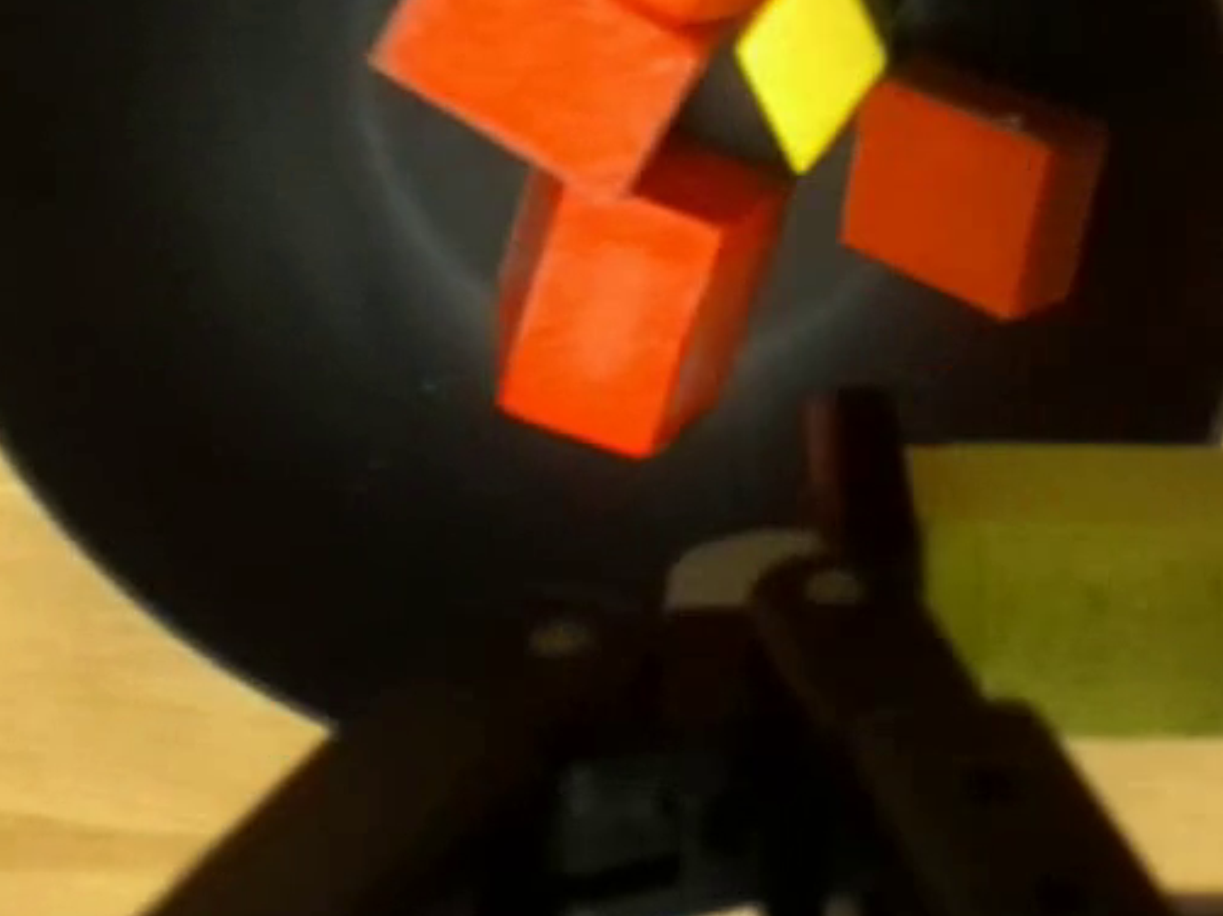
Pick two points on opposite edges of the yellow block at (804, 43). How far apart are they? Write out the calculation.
Real size ≈ 1.8 cm
Edge pixels: (758, 10), (867, 89)
Size in pixels = √((867 - 758)² + (89 - 10)²) = 135 px
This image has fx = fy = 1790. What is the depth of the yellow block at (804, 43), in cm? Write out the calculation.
Distance from the camera = focal length × real size / size in pixels = 1790 × 1.8 / 135 = 23.9 cm
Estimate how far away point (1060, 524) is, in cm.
14.8
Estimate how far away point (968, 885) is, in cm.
8.8
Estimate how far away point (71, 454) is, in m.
0.250
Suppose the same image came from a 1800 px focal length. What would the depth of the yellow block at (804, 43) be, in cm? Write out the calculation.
Distance from the camera = focal length × real size / size in pixels = 1800 × 1.8 / 135 = 24.0 cm
